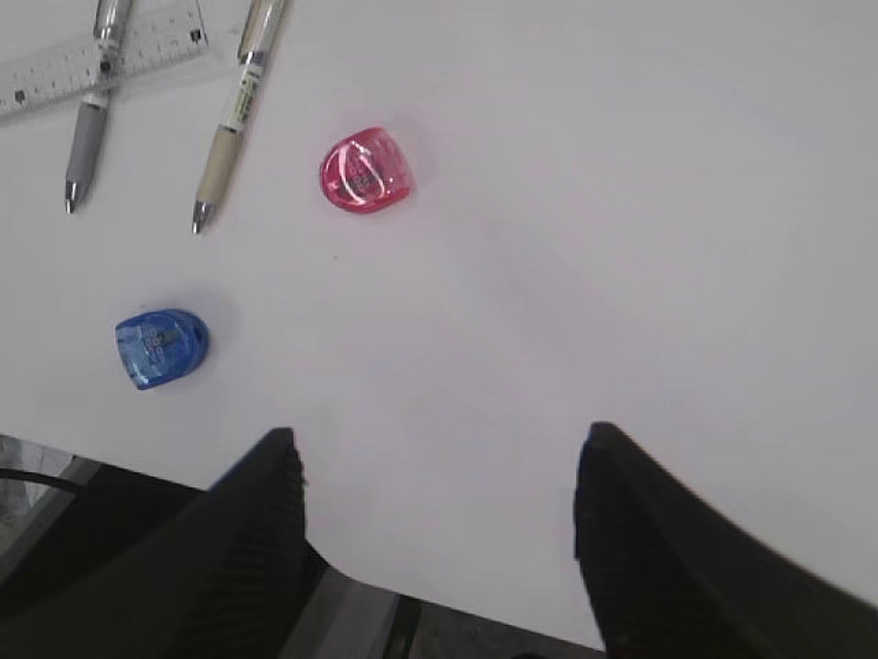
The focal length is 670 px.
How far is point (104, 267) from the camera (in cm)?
34.9
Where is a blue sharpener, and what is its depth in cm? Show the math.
Location: (162, 343)
Endpoints: (153, 312), (175, 378)
Apparent size = sqrt((175 - 153)**2 + (378 - 312)**2) = 70 px
Actual size ~ 3.4 cm
Depth = focal length * actual size / apparent size = 670 * 3.4 / 70 = 32.5 cm
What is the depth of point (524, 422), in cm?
33.9
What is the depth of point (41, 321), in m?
0.353
